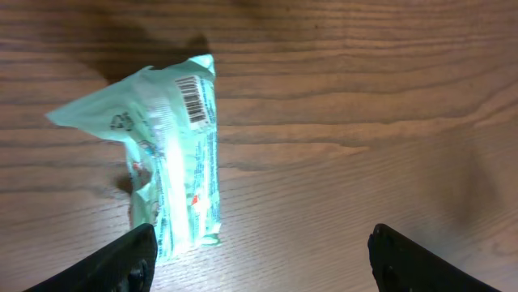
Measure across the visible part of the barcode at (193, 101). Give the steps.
Real size ~ 2.5 cm
Endpoints: (185, 77), (202, 125)
Apparent size = sqrt((202 - 185)**2 + (125 - 77)**2) = 51 px
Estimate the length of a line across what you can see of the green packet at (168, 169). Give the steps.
Real size ~ 10.0 cm
Endpoints: (125, 77), (203, 244)
Apparent size = sqrt((203 - 125)**2 + (244 - 77)**2) = 184 px
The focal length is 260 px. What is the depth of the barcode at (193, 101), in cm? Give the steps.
Depth = focal length * real size / apparent size = 260 * 2.5 / 51 = 12.7 cm
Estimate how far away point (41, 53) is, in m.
0.13
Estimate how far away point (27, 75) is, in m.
0.13
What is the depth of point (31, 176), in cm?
14.3
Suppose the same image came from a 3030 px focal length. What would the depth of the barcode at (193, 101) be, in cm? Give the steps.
Depth = focal length * real size / apparent size = 3030 * 2.5 / 51 = 148.5 cm
